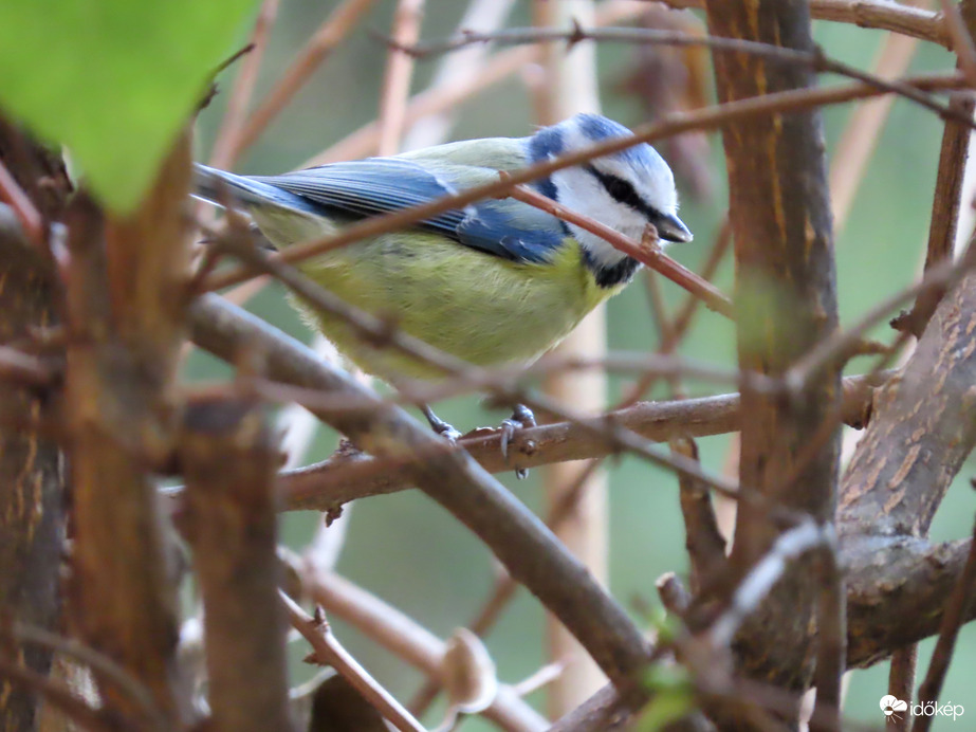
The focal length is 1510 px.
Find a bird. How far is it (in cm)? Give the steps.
Location: (468, 249)
Endpoints: (194, 194), (688, 232)
Size in pixels = sqrt((688 - 194)**2 + (232 - 194)**2) = 495 px
True size ~ 10.3 cm
Depth = focal length * true size / size in pixels = 1510 * 10.3 / 495 = 31.4 cm
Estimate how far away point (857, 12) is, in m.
0.227
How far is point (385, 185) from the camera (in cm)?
32.1
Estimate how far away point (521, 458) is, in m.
0.251
